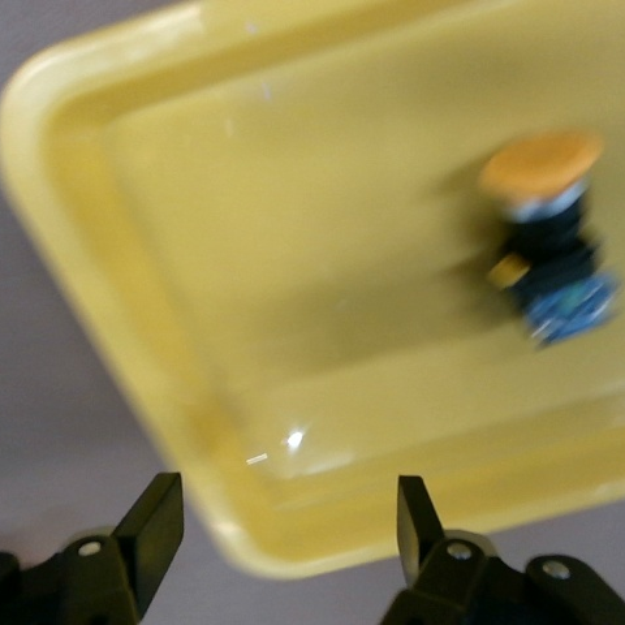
[request] fingers -> the yellow tray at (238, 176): lateral, vertical, depth?
[reply] Left: 2.3 cm / up: 10.9 cm / forward: 4.3 cm
